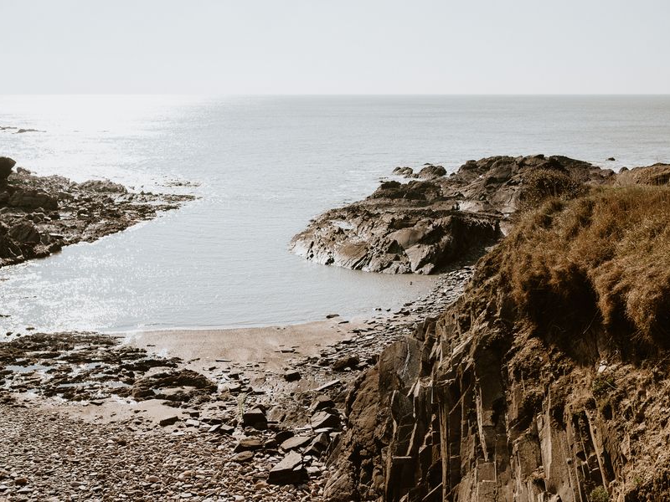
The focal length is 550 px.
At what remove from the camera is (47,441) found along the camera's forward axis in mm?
18690

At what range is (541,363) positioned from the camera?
1244cm

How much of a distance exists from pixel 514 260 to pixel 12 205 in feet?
176

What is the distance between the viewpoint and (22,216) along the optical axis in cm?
5107

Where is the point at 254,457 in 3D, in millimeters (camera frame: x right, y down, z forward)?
(-2565, 6558, 17414)

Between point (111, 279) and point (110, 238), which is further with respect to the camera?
point (110, 238)

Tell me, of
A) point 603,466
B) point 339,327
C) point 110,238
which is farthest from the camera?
point 110,238

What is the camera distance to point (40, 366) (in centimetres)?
2518

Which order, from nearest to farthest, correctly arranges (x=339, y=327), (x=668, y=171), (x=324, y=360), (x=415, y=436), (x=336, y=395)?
(x=415, y=436), (x=336, y=395), (x=324, y=360), (x=339, y=327), (x=668, y=171)

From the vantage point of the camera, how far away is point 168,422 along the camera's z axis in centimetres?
1997

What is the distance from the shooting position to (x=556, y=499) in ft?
33.7

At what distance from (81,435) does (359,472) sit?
10361 millimetres

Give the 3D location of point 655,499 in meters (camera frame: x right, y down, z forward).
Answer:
(5.08, 3.95, 8.70)

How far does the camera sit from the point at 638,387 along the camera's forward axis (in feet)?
32.8

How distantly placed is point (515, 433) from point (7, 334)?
26.9 meters

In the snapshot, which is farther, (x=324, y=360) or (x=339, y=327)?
(x=339, y=327)

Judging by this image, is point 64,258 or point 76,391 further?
point 64,258

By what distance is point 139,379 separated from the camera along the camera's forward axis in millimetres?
23850

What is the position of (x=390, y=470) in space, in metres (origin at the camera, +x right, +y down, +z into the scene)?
(1.41, 5.56, 13.86)

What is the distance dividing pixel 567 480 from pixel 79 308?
30.3 meters

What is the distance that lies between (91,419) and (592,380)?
1751cm

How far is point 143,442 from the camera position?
61.2 ft

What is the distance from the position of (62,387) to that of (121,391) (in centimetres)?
266
